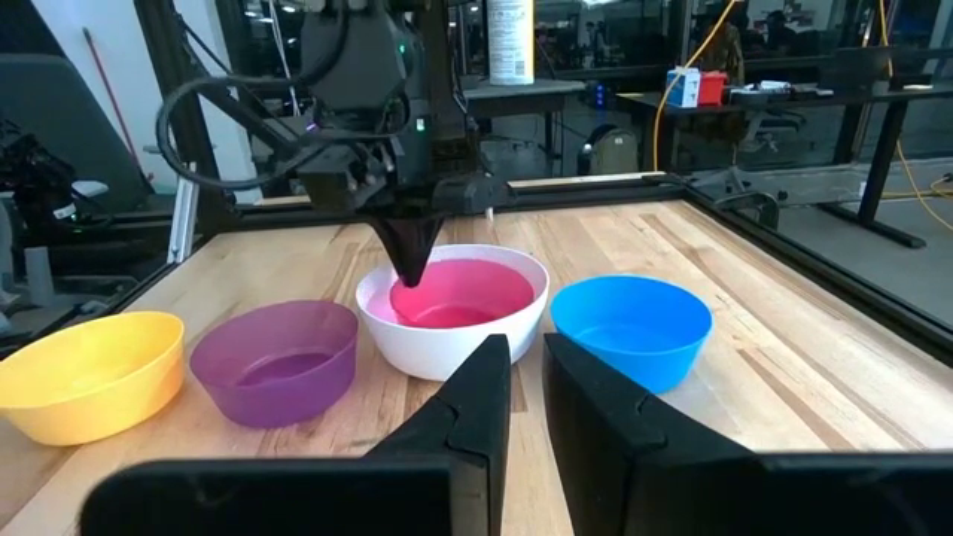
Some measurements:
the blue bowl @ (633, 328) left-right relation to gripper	right
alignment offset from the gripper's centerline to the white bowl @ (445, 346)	3.7 cm left, 10.8 cm down
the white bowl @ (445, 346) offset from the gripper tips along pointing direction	19.5 cm
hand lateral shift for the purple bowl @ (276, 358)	18.8 cm left
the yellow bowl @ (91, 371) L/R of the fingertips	left
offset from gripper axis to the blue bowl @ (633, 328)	11.7 cm right, 13.7 cm down
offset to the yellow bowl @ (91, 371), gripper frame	32.9 cm left, 15.7 cm down, 23.8 cm forward
